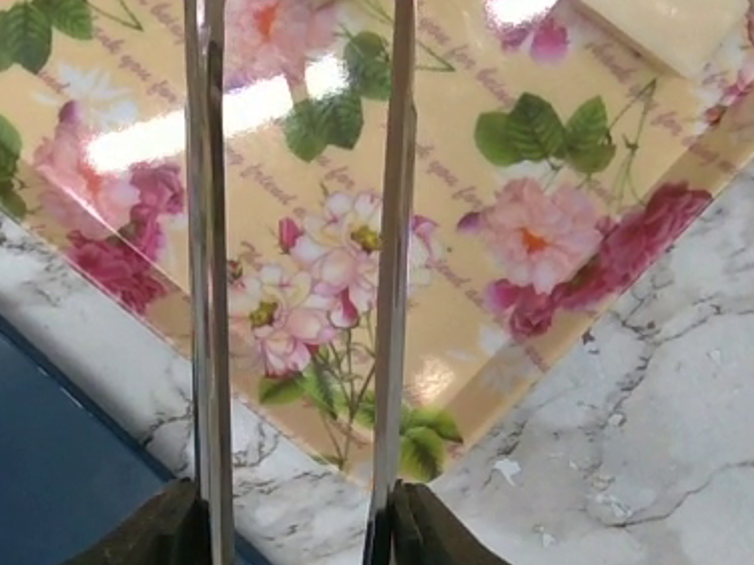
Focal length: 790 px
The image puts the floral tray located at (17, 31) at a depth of 21.3 centimeters.
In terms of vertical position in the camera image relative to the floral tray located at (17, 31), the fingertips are further down.
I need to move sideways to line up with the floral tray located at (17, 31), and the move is 8.0 centimeters to the left.
